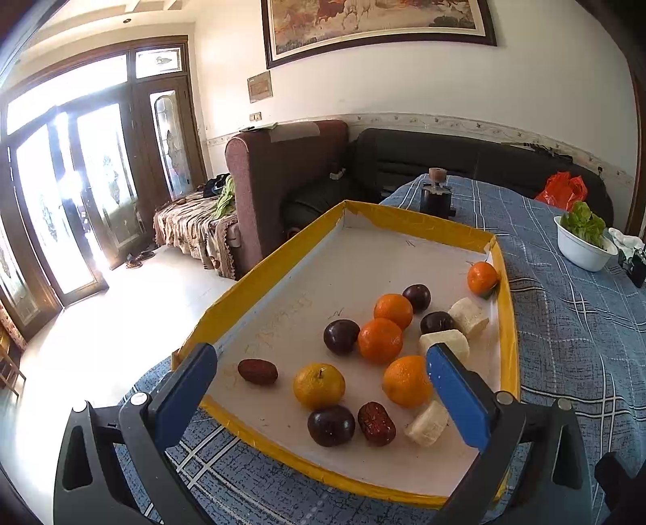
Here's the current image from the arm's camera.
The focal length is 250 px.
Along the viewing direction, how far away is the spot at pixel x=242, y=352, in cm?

19.8 centimeters

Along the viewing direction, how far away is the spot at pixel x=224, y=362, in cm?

19.0 centimeters

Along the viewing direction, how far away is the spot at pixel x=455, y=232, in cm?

30.6 centimeters

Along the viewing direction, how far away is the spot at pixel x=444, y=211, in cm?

40.1 centimeters

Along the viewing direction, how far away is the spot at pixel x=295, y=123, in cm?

128.7 centimeters

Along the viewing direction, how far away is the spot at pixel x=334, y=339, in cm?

18.8 centimeters

